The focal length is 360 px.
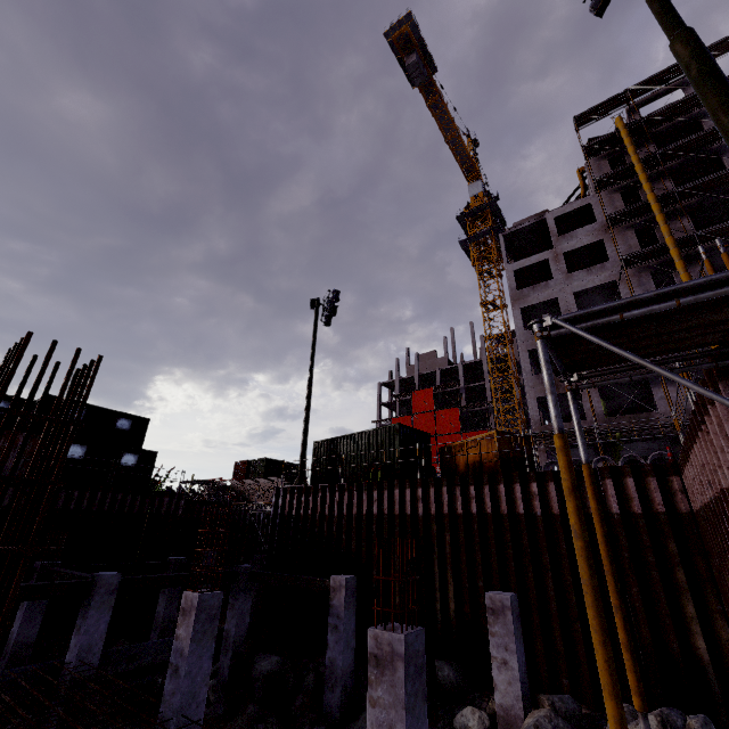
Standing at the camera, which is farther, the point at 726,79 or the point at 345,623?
the point at 345,623

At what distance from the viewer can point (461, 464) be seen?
49.3 ft

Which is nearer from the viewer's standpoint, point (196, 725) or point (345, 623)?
point (196, 725)

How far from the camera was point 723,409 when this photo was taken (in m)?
4.14

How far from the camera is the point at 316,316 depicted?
22328 mm

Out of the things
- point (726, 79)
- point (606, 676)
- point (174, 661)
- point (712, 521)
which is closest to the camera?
point (606, 676)

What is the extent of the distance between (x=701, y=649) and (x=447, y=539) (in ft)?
20.9

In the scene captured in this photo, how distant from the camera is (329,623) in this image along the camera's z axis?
36.6ft

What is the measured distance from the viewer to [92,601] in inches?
400

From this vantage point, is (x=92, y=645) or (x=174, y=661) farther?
(x=92, y=645)

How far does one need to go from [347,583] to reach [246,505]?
21.5m

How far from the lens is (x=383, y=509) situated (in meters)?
14.3

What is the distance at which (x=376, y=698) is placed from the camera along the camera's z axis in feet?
16.3

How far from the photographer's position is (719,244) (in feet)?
14.4

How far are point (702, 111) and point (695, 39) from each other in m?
33.4

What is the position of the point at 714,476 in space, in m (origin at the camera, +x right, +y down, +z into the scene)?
(5.26, 1.68, 5.47)

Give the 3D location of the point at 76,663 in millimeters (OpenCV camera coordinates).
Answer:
(-7595, 7896, 9625)

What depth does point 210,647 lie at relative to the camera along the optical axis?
7684 millimetres

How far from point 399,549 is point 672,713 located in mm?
5398

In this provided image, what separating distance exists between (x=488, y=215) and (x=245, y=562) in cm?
5007

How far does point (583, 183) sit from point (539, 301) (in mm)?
12476

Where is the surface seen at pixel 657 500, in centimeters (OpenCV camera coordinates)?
(771, 358, 959)

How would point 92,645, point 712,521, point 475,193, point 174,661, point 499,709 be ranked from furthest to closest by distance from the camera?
point 475,193, point 92,645, point 499,709, point 174,661, point 712,521
